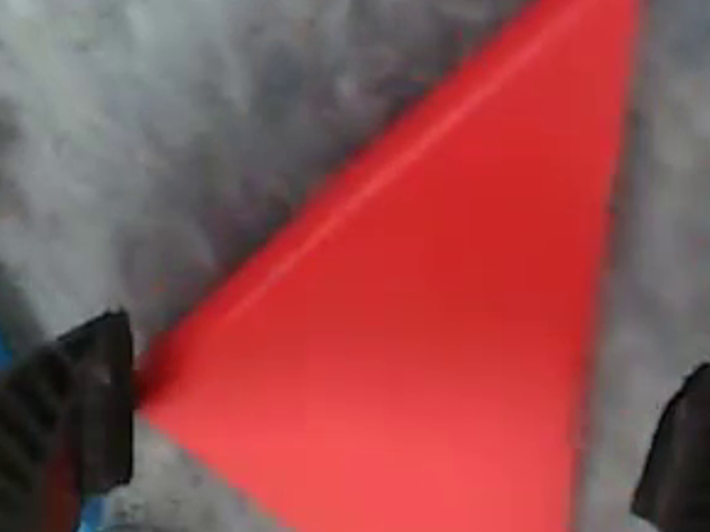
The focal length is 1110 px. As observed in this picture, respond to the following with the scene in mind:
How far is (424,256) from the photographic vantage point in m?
0.111

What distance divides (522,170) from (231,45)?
0.099 ft

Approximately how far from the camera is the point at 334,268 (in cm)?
11.0

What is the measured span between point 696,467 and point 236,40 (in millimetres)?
56

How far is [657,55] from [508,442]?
4.3cm

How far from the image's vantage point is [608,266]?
124 mm

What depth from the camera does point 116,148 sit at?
0.112m

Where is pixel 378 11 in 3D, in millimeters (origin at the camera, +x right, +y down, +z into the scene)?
(2, -25, 107)

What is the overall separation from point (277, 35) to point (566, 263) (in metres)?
0.036

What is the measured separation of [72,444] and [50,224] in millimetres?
24

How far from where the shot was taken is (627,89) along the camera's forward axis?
0.114 meters

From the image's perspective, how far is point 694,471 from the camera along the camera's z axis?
105mm

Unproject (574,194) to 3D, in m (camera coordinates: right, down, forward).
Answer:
(0.020, -0.007, 0.110)

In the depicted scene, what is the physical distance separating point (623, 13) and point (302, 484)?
0.059 metres

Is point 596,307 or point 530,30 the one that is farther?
point 596,307

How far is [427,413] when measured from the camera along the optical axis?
12.2cm

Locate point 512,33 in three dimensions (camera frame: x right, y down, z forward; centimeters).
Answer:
(1.5, -2.2, 10.5)

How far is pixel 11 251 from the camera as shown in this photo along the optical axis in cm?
11.6

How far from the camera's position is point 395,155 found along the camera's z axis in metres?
0.107

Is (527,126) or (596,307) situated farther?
(596,307)
